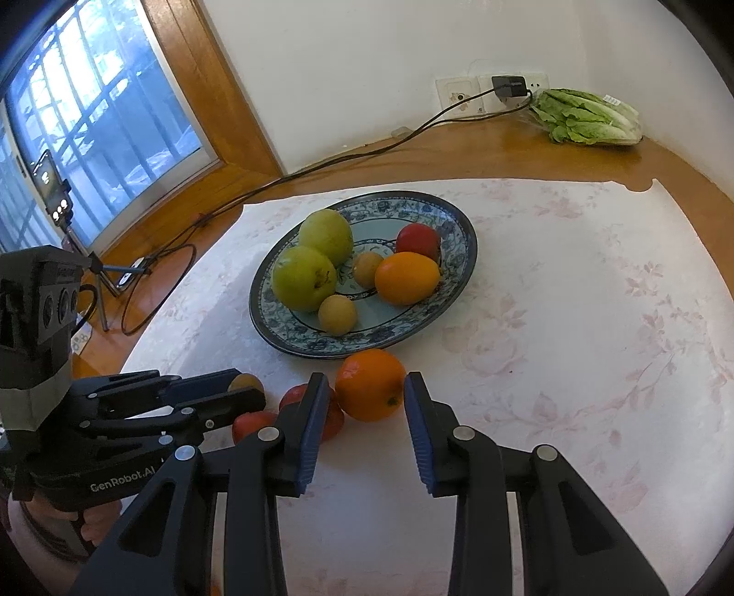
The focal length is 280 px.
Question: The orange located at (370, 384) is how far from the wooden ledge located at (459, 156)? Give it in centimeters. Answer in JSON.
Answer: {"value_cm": 34.1}

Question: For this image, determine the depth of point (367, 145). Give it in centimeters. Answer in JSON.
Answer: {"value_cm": 46.9}

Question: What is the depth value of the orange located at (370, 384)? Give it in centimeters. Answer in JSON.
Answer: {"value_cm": 12.2}

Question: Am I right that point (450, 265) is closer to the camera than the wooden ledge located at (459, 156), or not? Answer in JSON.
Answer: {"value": true}

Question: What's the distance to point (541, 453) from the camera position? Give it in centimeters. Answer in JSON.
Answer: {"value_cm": 6.4}

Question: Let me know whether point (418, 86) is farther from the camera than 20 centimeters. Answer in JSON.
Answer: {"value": true}

